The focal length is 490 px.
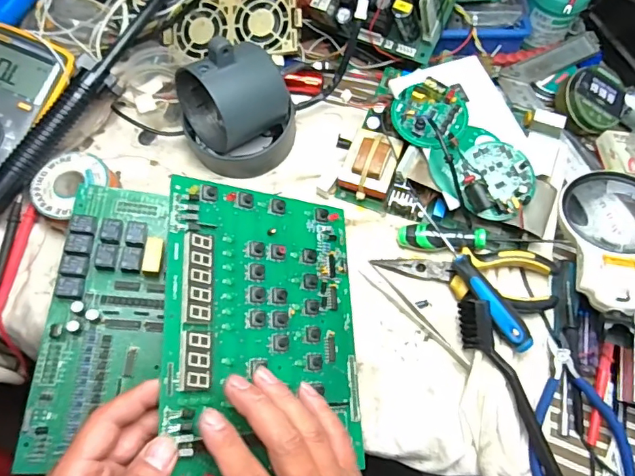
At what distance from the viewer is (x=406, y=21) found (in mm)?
457

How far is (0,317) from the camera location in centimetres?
44.6

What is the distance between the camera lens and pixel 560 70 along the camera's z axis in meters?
0.507

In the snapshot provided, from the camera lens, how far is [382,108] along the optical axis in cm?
47.8

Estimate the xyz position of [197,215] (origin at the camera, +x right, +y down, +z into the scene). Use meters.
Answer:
(-0.087, -0.017, 0.363)

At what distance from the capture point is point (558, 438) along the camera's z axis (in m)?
0.405

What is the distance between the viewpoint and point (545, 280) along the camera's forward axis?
441 millimetres

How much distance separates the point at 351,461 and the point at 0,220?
1.255 ft

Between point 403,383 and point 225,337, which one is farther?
point 403,383

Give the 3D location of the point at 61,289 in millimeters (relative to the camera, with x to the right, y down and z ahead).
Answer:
(-199, 40, 398)

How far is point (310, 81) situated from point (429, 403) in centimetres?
33.8

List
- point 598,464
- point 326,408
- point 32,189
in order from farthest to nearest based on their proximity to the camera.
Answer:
1. point 32,189
2. point 598,464
3. point 326,408

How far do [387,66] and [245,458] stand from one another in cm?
39.9

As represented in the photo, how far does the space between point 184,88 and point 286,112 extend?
0.095 metres

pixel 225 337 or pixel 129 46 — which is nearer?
pixel 225 337

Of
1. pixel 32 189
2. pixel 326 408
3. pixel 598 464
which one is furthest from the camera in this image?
pixel 32 189

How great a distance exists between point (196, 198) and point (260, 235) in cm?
5.9

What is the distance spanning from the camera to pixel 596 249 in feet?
1.339

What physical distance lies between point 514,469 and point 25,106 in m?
0.536

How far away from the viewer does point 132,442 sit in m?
0.325

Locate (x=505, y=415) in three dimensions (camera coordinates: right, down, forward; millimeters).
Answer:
(152, 142, 390)

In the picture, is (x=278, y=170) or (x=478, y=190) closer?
(x=478, y=190)

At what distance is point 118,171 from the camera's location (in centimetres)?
49.6
